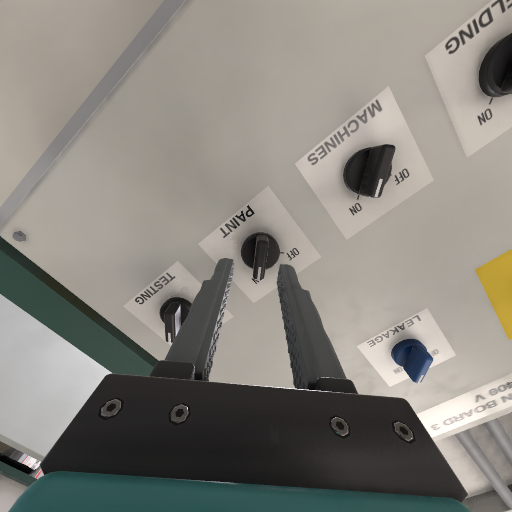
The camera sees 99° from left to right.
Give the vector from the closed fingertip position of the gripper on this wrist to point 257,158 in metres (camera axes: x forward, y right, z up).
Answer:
(0.008, 0.001, 0.091)

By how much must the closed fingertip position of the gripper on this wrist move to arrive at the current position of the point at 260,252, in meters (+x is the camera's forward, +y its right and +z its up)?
(0.007, 0.004, 0.015)

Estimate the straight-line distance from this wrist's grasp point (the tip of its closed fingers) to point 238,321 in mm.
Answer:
91

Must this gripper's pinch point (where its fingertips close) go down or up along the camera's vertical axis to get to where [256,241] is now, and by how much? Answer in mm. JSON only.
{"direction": "up", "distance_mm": 24}

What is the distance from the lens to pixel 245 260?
19.9 centimetres

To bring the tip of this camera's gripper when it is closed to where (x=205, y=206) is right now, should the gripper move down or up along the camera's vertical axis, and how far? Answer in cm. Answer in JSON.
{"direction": "up", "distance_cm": 5.5}

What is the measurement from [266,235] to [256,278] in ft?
0.128

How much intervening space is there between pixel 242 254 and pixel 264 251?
29 mm

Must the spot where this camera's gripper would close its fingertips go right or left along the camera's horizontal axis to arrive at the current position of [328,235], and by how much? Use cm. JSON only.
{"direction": "right", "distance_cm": 6.7}

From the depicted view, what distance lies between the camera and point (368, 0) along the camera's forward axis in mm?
141

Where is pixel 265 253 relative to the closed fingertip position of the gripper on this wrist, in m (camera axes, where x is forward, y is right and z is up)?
(0.008, 0.008, 0.014)

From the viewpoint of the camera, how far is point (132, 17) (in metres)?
0.242

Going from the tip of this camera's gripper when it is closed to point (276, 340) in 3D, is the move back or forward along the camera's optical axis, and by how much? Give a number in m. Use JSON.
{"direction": "forward", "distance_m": 0.076}

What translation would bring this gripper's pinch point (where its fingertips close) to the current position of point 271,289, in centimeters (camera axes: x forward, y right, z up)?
(5.1, 1.6, -2.2)

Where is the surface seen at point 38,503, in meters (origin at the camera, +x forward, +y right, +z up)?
(0.034, -0.034, -0.039)

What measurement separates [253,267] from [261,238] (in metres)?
0.029

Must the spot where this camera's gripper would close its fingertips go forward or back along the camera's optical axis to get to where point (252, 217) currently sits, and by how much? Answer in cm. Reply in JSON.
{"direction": "forward", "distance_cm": 2.5}

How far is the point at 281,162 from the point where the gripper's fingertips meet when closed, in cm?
9.1

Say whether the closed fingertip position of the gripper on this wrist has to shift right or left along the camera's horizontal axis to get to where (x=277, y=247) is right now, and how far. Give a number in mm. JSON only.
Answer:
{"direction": "right", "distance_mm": 20}

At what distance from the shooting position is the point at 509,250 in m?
0.202
